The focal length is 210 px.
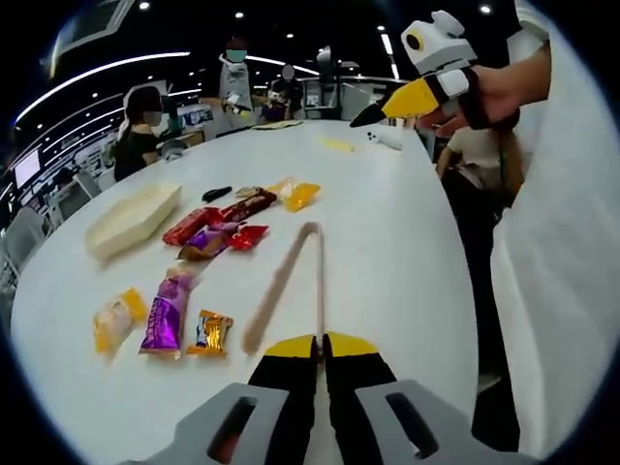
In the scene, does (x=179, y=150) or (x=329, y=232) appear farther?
(x=179, y=150)

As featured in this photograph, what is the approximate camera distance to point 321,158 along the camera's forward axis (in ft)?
1.528

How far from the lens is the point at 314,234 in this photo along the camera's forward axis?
0.215 m

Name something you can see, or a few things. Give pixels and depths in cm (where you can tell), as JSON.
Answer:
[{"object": "cream container", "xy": [132, 218]}, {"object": "white table", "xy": [407, 252], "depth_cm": 18.8}]

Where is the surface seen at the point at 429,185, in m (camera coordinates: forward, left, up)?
(0.337, -0.215, 0.099)

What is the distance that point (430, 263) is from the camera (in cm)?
17.4

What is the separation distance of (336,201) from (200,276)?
7.65 inches

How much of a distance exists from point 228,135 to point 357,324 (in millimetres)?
1385

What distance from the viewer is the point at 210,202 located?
0.948 ft

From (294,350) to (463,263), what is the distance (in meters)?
0.185

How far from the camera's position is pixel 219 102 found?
1.034 metres

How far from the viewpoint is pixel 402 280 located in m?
0.160

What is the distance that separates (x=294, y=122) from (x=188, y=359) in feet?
5.177

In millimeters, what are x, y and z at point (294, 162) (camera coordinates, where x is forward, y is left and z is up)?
(442, 49, 172)

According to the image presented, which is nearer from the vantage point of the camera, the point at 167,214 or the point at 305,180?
the point at 167,214

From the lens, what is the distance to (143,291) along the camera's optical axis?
14.4 centimetres

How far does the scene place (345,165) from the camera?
415mm

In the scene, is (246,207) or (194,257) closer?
(194,257)
